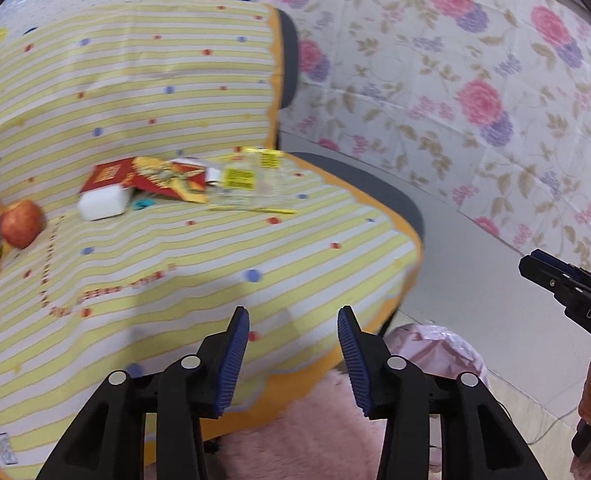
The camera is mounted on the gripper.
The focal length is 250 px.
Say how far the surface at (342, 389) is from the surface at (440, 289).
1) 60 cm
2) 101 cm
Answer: 1) 60 cm
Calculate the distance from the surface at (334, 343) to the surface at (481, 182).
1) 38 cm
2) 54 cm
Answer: 2) 54 cm
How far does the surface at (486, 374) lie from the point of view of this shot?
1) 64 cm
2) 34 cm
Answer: 2) 34 cm
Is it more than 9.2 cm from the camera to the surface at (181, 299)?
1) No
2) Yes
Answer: 2) Yes
